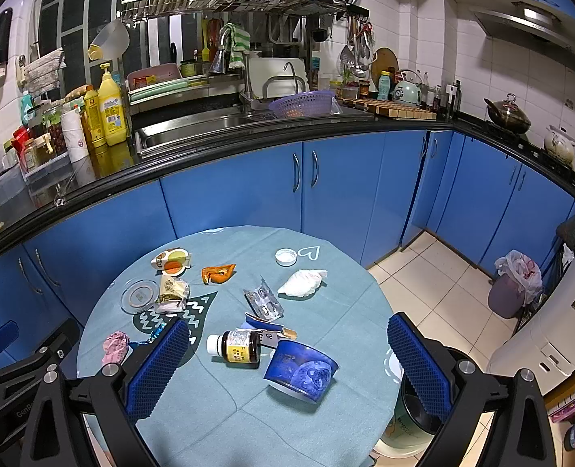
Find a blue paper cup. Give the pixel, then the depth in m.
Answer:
(301,371), 0.231 m

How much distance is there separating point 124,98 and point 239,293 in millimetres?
711

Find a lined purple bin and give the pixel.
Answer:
(509, 290)

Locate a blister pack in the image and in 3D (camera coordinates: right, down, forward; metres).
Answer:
(264,301), at (-0.037, 0.110, 0.391)

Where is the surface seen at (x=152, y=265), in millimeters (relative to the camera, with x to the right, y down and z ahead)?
(-259, 58, 427)

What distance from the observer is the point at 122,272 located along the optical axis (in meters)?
0.453

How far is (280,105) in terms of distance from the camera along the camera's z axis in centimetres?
76.0

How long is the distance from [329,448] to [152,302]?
1.208 ft

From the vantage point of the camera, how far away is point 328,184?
2.482ft

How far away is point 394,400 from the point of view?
25.0cm

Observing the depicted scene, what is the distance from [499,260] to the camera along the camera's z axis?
0.962 meters

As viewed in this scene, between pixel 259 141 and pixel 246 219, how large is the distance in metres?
0.209

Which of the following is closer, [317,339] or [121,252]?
[317,339]

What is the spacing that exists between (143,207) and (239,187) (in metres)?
0.231

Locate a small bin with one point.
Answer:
[418,412]

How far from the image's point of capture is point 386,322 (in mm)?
355

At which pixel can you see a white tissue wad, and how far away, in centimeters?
[302,283], 39.8 centimeters

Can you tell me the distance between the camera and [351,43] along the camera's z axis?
3.449 ft

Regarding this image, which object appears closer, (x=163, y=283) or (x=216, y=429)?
(x=216, y=429)

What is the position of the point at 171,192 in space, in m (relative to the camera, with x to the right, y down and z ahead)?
(-0.250, -0.090, 0.494)

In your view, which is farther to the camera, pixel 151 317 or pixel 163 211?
pixel 163 211

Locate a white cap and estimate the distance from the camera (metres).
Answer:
(286, 257), 0.475 metres

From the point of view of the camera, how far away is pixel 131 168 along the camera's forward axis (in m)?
0.426
